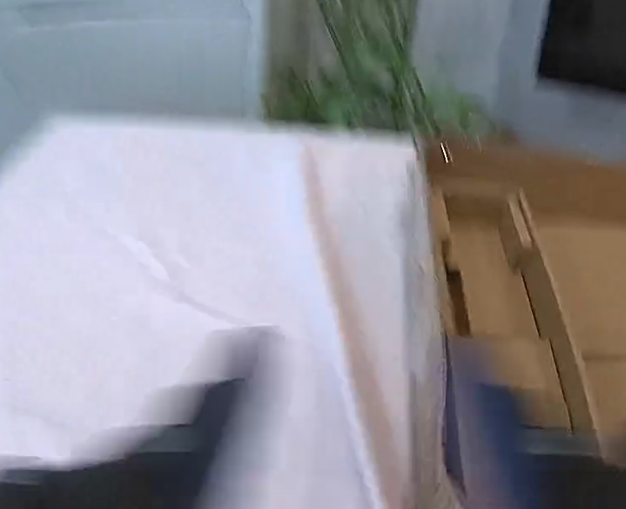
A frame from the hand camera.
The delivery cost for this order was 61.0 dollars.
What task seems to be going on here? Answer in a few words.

Possibly handling a cloth

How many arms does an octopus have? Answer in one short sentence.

An octopus has eight arms.

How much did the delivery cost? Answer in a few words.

61.0 dollars

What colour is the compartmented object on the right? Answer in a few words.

Light brown

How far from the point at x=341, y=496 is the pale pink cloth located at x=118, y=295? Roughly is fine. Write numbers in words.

two hundred forty-four millimetres

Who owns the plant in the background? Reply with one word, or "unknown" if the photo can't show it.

Unknown

